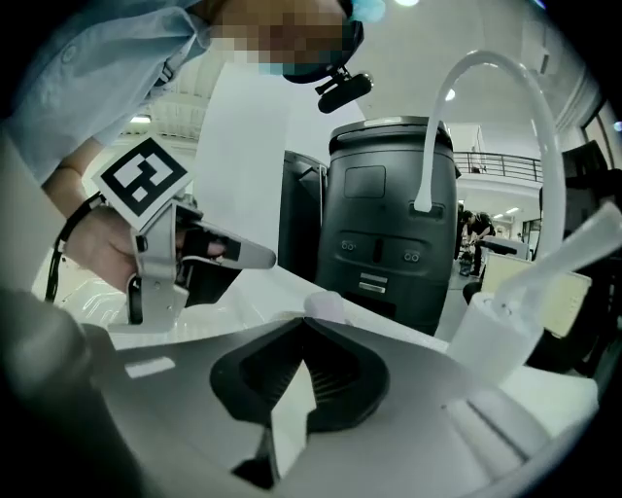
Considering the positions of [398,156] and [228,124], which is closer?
[228,124]

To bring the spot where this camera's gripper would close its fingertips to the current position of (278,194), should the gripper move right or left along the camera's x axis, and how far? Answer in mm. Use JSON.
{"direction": "left", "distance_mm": 83}

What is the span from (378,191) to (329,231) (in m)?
0.242

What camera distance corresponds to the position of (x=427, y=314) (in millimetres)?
412

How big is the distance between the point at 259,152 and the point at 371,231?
42.7 centimetres

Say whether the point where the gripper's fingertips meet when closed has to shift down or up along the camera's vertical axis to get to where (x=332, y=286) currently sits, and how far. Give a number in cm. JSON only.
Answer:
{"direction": "down", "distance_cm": 11.3}

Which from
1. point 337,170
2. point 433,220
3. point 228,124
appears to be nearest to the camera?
point 228,124

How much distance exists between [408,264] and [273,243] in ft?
1.428

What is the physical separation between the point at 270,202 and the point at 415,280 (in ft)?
1.698

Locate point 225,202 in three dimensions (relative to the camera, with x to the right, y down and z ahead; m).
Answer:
(-0.199, -0.103, 0.314)

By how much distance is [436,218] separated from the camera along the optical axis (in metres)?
0.375

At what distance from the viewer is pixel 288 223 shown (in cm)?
76.5

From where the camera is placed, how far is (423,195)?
0.621 feet

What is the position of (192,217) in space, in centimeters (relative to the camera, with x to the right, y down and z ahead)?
(-9.1, -2.3, 9.6)

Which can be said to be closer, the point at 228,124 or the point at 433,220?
the point at 228,124

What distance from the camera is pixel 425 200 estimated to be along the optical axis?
0.189 metres

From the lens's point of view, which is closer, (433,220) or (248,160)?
(248,160)

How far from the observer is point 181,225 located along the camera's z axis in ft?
0.314

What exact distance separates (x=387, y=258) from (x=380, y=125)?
450mm

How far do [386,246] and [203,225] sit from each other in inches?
19.59

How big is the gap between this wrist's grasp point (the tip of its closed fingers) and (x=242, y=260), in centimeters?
7.8

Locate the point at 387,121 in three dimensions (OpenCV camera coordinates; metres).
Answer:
(0.250, -0.405, 0.356)

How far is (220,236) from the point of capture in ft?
0.390

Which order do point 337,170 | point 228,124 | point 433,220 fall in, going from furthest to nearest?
1. point 337,170
2. point 433,220
3. point 228,124

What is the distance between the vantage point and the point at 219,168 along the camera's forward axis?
0.287 metres

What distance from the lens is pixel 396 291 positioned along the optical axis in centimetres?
45.3

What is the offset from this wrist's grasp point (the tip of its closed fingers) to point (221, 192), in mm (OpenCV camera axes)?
(-200, -180, 195)
